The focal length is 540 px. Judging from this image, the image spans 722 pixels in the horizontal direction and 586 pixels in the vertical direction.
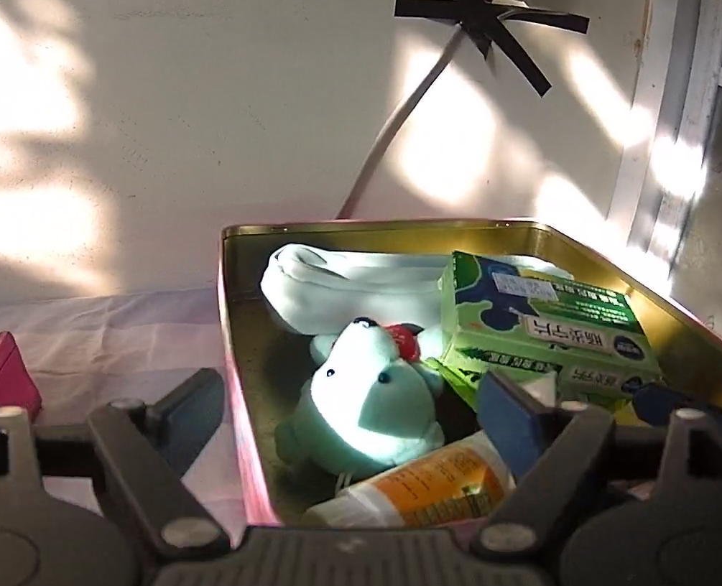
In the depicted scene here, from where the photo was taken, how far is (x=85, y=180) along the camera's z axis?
38.0cm

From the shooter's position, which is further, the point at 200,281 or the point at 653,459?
the point at 200,281

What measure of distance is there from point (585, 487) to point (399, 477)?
0.461ft

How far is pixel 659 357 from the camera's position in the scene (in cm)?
35.8

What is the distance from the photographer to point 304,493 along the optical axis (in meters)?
0.252

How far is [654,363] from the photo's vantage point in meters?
0.269

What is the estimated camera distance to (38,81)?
32.7 centimetres

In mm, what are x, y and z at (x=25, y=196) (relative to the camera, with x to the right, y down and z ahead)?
(-268, -73, 364)

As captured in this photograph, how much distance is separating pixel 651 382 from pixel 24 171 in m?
0.457

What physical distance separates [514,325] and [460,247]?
0.213 m

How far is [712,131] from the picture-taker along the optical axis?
514mm

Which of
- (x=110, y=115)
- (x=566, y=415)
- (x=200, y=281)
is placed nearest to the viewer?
(x=566, y=415)

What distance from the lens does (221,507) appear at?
0.246 metres

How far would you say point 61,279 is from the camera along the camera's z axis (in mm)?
408

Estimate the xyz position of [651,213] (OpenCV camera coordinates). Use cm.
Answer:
(36.5, -9.4, 60.0)

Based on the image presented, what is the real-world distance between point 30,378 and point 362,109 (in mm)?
335

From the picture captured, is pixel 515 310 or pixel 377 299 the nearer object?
pixel 515 310

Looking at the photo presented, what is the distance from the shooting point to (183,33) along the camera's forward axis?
1.167ft

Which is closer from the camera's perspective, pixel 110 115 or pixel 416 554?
pixel 416 554

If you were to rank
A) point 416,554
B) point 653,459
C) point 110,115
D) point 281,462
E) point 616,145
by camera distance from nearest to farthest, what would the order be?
point 416,554
point 653,459
point 281,462
point 110,115
point 616,145

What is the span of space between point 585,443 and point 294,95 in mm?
389

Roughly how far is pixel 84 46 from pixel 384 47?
246 millimetres

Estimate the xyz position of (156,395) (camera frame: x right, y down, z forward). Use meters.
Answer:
(-0.128, 0.066, 0.317)
